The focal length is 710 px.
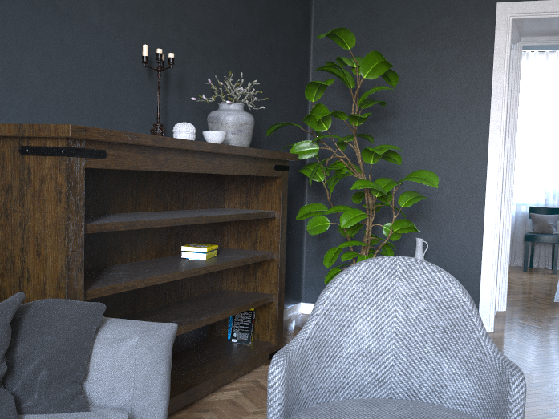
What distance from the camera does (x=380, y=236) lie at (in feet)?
17.2

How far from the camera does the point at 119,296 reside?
10.7 ft

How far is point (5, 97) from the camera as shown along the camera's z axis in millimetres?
2668

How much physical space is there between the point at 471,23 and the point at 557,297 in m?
2.97

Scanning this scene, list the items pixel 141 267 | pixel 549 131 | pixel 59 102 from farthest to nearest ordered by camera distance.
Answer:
pixel 549 131, pixel 141 267, pixel 59 102

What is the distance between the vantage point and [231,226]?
13.6 feet

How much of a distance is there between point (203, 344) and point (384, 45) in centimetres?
258

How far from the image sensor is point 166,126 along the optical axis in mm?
3648

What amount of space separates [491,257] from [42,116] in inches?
126

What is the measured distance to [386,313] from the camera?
2026mm

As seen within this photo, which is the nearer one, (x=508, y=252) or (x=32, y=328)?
(x=32, y=328)

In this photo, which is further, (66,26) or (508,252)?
(508,252)

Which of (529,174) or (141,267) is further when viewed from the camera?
(529,174)

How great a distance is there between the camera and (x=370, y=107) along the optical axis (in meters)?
5.24

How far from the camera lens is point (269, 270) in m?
4.06

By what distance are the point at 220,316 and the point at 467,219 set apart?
228 centimetres

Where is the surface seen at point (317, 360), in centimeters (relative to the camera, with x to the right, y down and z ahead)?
(11, 42, 195)

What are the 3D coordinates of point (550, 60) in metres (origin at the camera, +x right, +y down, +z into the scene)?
(3.45, -1.90, 8.97)

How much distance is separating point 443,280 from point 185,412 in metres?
1.56

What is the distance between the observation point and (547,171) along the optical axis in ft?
29.4

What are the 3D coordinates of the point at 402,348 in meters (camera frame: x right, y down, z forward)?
(0.35, 0.40, 2.01)

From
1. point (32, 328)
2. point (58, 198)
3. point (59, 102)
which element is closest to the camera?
point (32, 328)

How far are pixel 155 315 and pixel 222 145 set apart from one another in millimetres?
854
